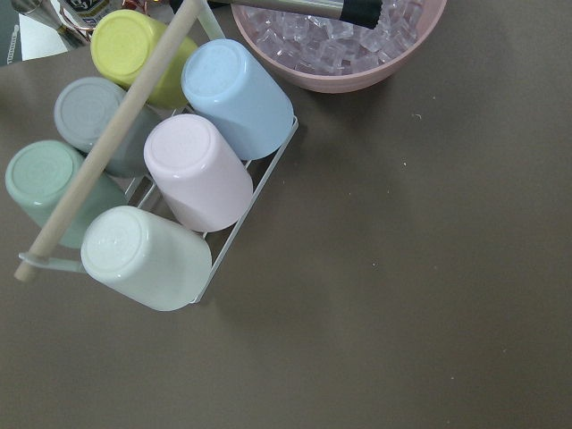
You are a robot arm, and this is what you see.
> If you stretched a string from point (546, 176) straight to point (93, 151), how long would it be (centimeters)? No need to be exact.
41 centimeters
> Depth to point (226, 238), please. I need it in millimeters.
443 millimeters
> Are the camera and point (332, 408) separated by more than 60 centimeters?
no
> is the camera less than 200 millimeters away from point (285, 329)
no
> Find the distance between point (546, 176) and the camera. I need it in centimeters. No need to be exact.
41 centimeters
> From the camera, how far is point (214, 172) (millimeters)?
303 millimeters
